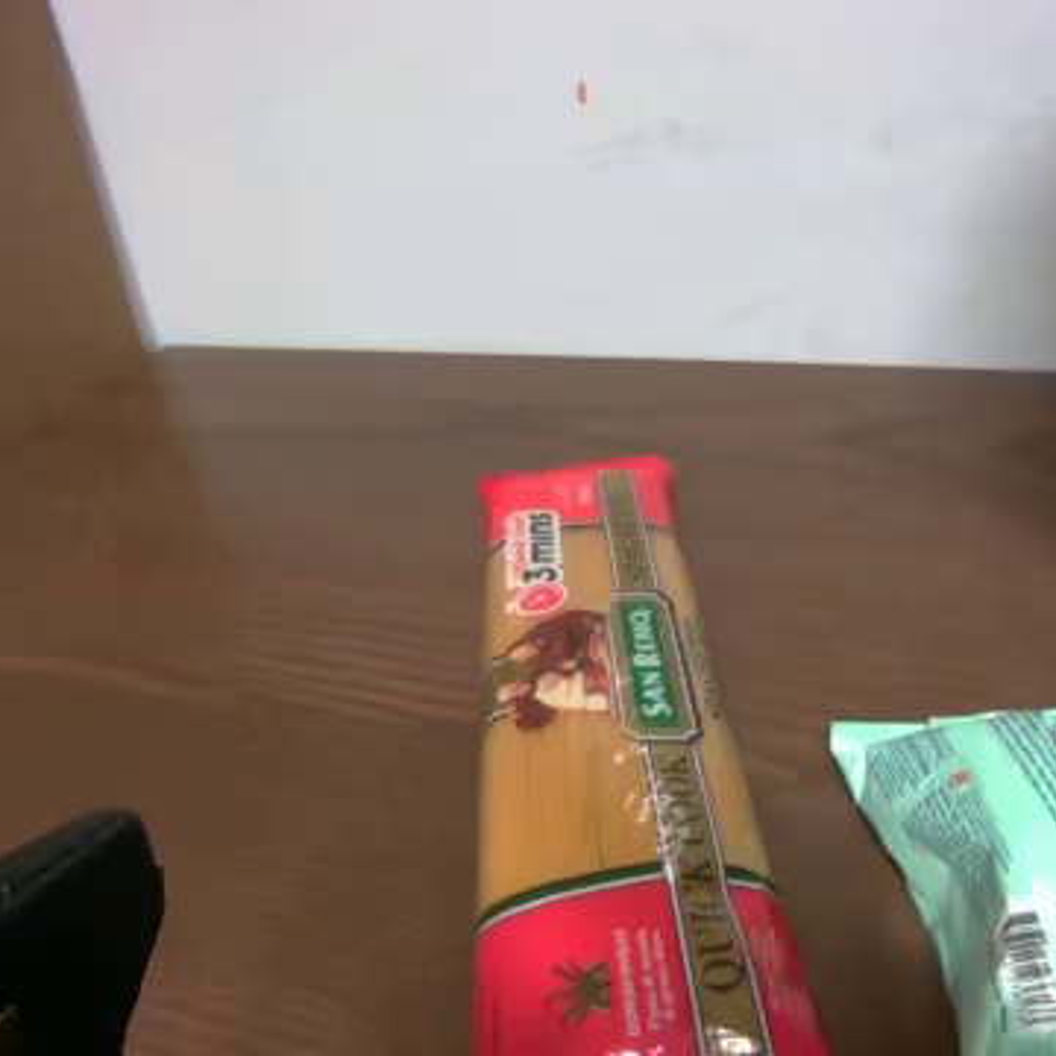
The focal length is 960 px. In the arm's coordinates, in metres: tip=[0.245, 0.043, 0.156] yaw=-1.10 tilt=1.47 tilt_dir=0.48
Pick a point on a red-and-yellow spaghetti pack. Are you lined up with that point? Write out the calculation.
Red-and-yellow spaghetti pack: at (617, 778)
Spot straight below the gripper: below the picture
Offset right in the picture ≈ -0.008 m
Offset up in the picture ≈ 0.139 m
Picture right, in the arm's axes = (cos(yaw), sin(yaw)) = (cos(-1.10), sin(-1.10)) = (0.454, -0.891)
Picture up, in the arm's axes = (-sin(yaw), cos(yaw)) = (0.891, 0.454)
Move = offset right * picture right + offset up * picture up = -0.008 * (0.454, -0.891) + 0.139 * (0.891, 0.454) = (0.120, 0.070) m
Target = tip + move = (0.245, 0.043) + (0.120, 0.070) = (0.365, 0.113) m
Length of the move = sqrt(0.120^2 + 0.070^2) = 0.139 m
Lined up (within 0.02 m)? 0.139 >= 0.02, so no
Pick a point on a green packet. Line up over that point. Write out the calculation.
Green packet: at (995, 852)
Spot straight below the gripper: below the picture
Offset right in the picture ≈ 0.088 m
Offset up in the picture ≈ 0.096 m
Picture right, in the arm's axes = (cos(yaw), sin(yaw)) = (cos(-1.10), sin(-1.10)) = (0.454, -0.891)
Picture up, in the arm's axes = (-sin(yaw), cos(yaw)) = (0.891, 0.454)
Move = offset right * picture right + offset up * picture up = 0.088 * (0.454, -0.891) + 0.096 * (0.891, 0.454) = (0.125, -0.035) m
Target = tip + move = (0.245, 0.043) + (0.125, -0.035) = (0.370, 0.008) m
Length of the move = sqrt(0.125^2 + (-0.035)^2) = 0.130 m
Lined up before moving (within 0.02 m)? 0.130 >= 0.02, so no
